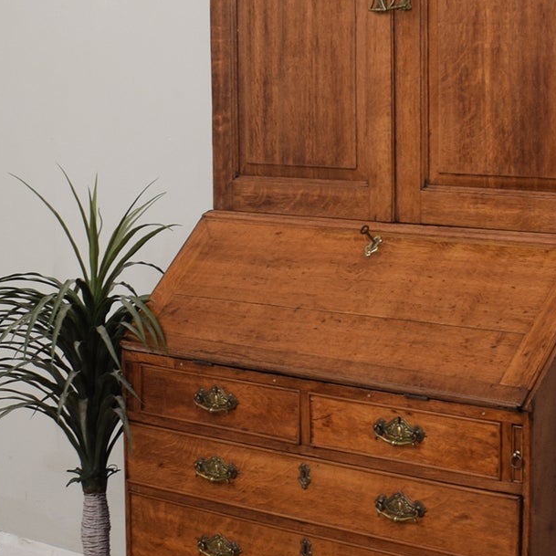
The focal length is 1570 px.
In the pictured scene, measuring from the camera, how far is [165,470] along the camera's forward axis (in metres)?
3.21

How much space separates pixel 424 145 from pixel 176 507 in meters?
0.89

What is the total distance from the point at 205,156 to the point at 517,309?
137 centimetres

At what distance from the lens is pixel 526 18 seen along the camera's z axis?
2780mm

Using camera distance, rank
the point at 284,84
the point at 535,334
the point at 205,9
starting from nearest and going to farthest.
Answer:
the point at 535,334 → the point at 284,84 → the point at 205,9

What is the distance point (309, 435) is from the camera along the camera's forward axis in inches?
115

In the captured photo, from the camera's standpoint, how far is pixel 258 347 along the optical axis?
3.00m

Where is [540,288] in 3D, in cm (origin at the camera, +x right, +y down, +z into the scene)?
(45, 2, 270)

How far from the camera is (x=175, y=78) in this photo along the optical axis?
395 cm

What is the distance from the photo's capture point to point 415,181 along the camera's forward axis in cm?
297

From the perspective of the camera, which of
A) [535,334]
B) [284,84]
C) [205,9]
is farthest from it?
[205,9]

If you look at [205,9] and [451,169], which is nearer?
[451,169]

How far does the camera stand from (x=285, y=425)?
2953mm

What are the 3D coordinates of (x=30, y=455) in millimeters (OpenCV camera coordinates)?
(-688, 494, 4468)

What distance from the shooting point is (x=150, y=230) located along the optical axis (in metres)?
4.06

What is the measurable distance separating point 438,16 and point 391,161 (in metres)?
0.29

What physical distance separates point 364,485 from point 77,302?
805 mm

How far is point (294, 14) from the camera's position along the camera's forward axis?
314 centimetres

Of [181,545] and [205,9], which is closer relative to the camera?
[181,545]

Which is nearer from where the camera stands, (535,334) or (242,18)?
(535,334)

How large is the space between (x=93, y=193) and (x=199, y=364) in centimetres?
79

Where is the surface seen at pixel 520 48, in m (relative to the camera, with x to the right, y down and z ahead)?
(0.44, -0.41, 2.80)

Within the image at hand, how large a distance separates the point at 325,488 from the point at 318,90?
0.79 metres
